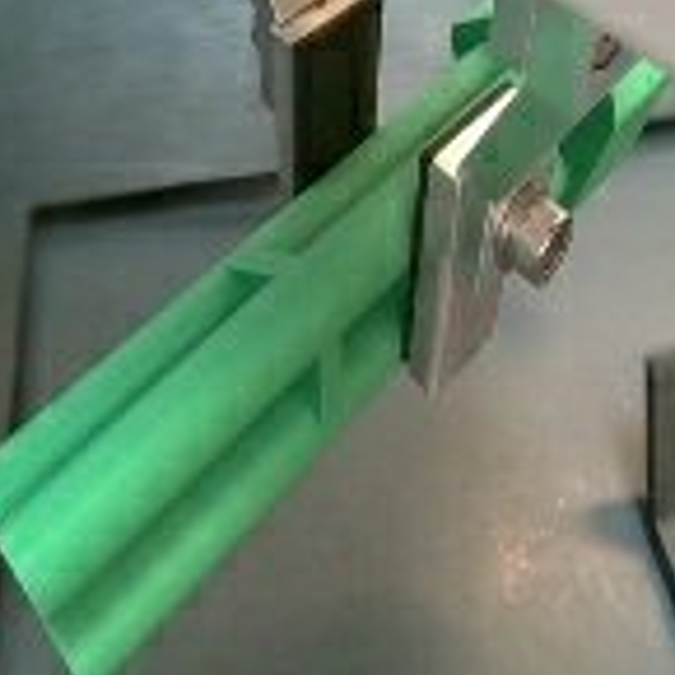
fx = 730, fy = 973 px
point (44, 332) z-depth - 274 mm
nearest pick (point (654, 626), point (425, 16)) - point (654, 626)
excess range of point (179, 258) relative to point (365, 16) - 162 mm
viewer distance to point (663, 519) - 227 mm
